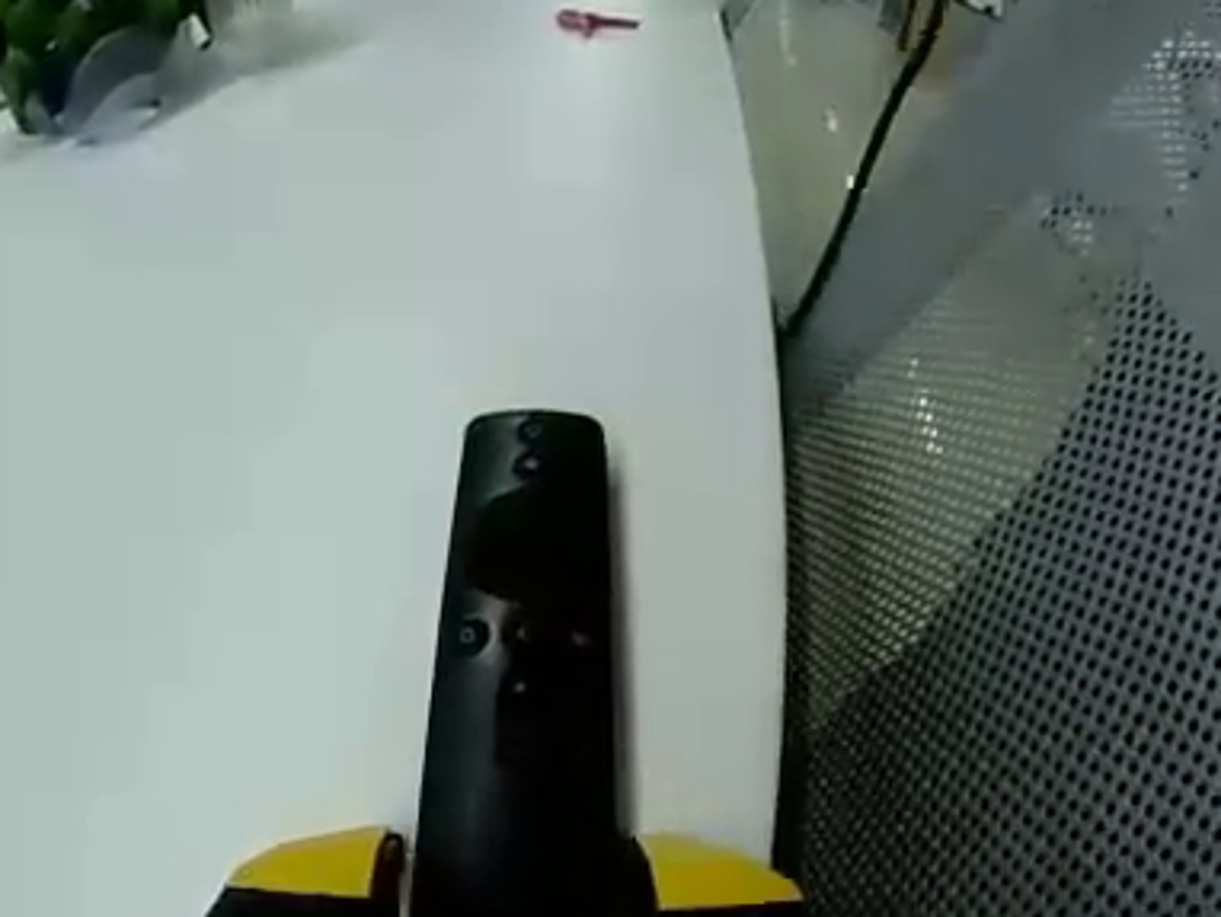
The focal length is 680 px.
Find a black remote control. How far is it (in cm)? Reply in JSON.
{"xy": [516, 851], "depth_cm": 10.2}
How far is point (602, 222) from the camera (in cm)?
27.7
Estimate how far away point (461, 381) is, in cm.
21.3
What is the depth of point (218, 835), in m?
0.125
